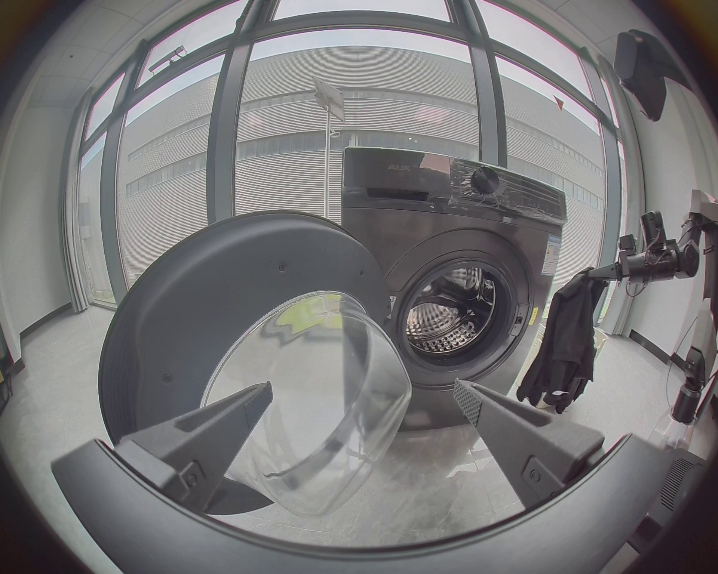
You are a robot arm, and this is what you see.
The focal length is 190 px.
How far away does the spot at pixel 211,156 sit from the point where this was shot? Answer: 74.9 cm
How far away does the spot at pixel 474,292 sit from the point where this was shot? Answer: 75.2 cm
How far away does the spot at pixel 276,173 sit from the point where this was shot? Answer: 93.2 cm
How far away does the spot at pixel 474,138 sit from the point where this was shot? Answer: 82.4 cm
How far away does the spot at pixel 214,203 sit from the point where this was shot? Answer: 83.1 cm
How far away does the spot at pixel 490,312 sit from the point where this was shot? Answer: 52.8 cm
